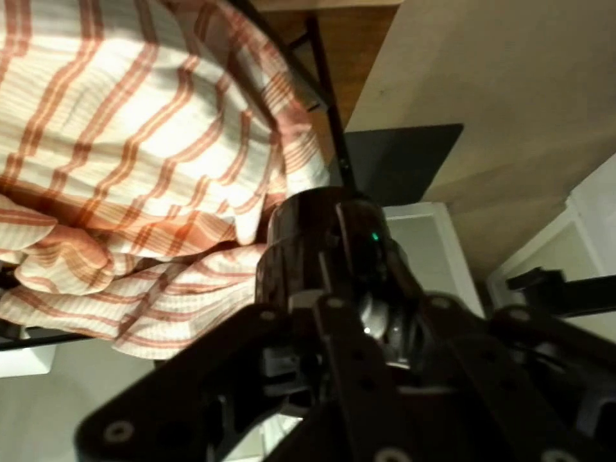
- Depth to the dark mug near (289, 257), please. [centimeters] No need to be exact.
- 17 cm.
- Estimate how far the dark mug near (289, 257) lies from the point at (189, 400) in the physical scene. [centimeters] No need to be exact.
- 8 cm.
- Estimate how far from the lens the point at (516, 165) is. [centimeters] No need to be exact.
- 239 cm.
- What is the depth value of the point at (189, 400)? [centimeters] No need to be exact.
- 9 cm.
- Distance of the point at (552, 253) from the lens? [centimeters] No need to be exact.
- 304 cm.
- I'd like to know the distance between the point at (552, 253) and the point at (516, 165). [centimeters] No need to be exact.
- 93 cm.
